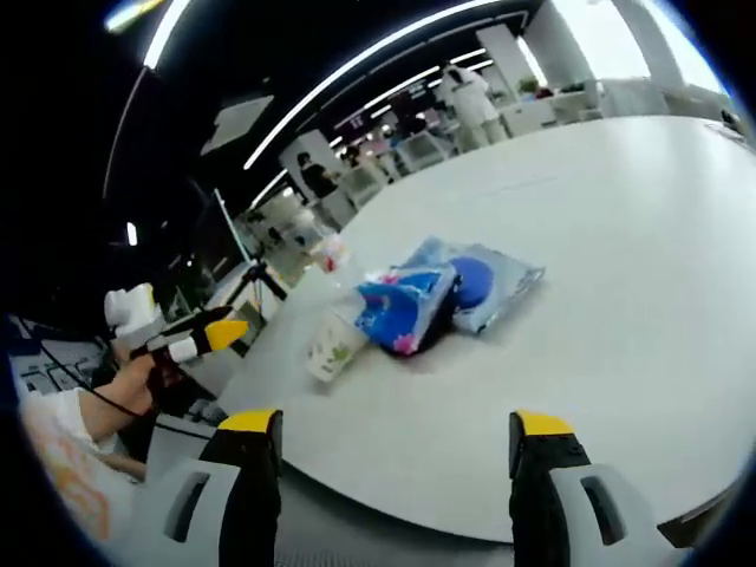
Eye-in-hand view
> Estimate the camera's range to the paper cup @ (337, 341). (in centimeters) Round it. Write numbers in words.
Twenty-nine centimetres
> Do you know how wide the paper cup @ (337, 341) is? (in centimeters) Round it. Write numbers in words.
Five centimetres
